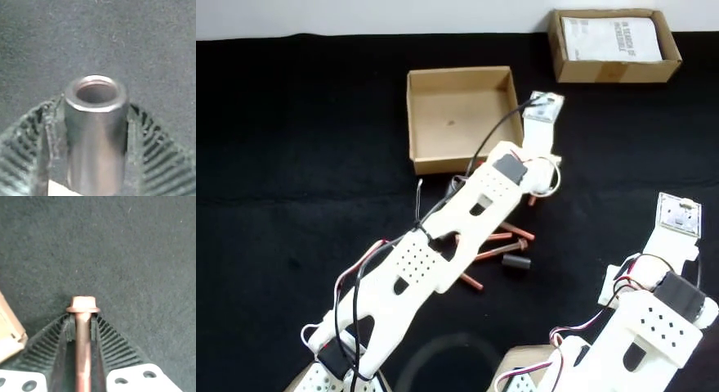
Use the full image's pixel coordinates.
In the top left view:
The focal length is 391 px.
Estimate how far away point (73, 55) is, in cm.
19.2
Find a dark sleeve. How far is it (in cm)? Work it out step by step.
Pixel: (96, 136)
Edge pixels: (67, 137), (126, 137)
Size in pixels = 126 − 67 = 59 px
True size ≈ 1.8 cm
Distance = focal length × true size / size in pixels = 391 × 1.8 / 59 = 11.9 cm
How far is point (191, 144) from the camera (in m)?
0.206
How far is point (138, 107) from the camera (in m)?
0.131
